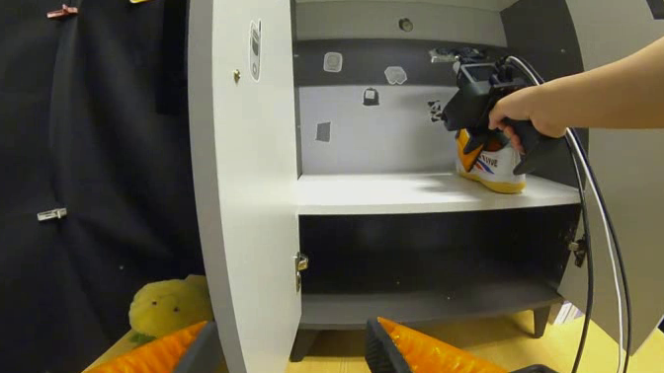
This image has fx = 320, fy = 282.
> the depth at the spot at pixel x=27, y=113?
[a] 1023 mm [b] 531 mm
b
> What's the z-distance of the spot at pixel x=108, y=235 from the camera?
[a] 765 mm [b] 445 mm [c] 1315 mm
a
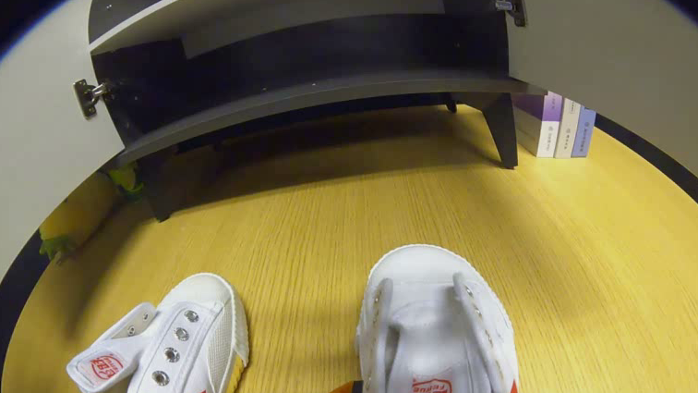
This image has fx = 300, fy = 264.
> the depth at the spot at pixel x=251, y=147?
[a] 555 mm [b] 148 mm [c] 287 mm [d] 77 mm
a
> What's the z-distance of the spot at pixel x=525, y=290 from the camera?
[a] 372 mm [b] 184 mm
b
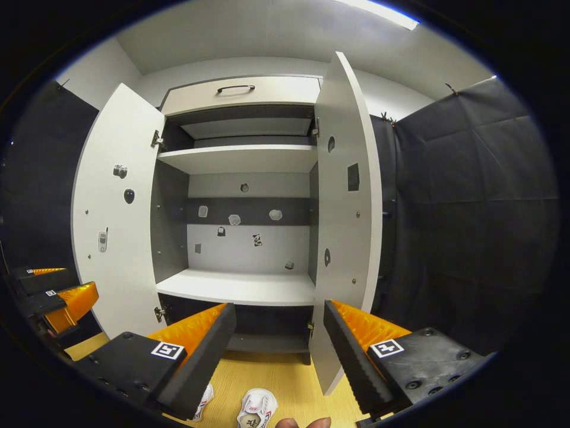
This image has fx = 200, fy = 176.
> the depth at the spot at pixel x=343, y=134?
[a] 97 mm [b] 268 mm [c] 136 mm [d] 191 mm
b
> What's the z-distance of the spot at pixel x=166, y=330 from the camera?
[a] 55 mm [b] 80 mm
b
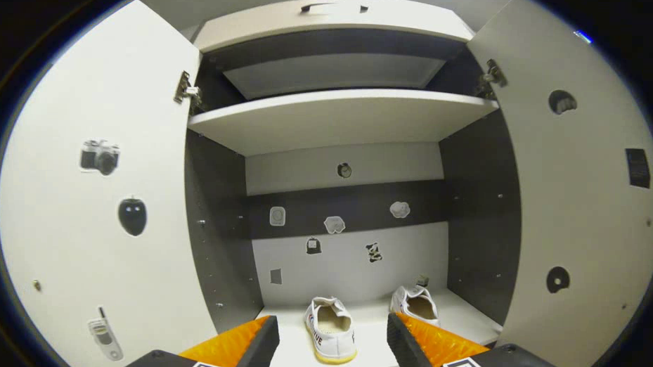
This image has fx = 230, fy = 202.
> the depth at the spot at pixel x=230, y=152?
[a] 453 mm [b] 107 mm [c] 220 mm [d] 931 mm
a
> What's the z-distance of the spot at pixel x=420, y=268 from the camera?
[a] 901 mm [b] 3035 mm [c] 491 mm [d] 1654 mm
c
